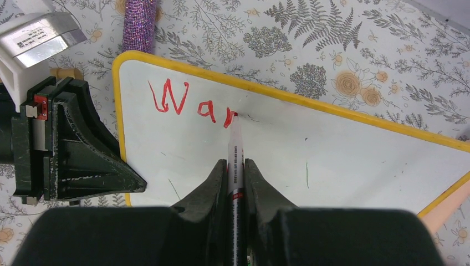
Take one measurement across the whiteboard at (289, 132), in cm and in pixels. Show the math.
Physical span: about 26.6 cm
Edges: (119, 128), (443, 136)
Apparent span = sqrt((443 - 119)^2 + (136 - 128)^2) = 324 px
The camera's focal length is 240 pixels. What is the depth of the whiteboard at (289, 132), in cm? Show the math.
Depth = focal length * physical span / apparent span = 240 * 26.6 / 324 = 19.7 cm
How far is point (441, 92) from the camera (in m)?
0.372
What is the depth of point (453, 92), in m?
0.373
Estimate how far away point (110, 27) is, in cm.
36.0
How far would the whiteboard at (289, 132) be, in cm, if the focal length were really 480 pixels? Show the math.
Depth = focal length * physical span / apparent span = 480 * 26.6 / 324 = 39.4 cm
